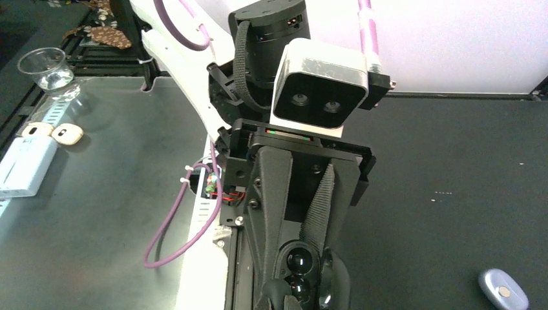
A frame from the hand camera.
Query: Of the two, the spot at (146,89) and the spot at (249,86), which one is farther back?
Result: the spot at (146,89)
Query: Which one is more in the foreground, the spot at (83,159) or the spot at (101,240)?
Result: the spot at (101,240)
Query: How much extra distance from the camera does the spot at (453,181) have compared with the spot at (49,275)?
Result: 0.111 m
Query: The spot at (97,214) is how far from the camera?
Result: 0.489 m
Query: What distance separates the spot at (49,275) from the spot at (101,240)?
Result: 0.082 m
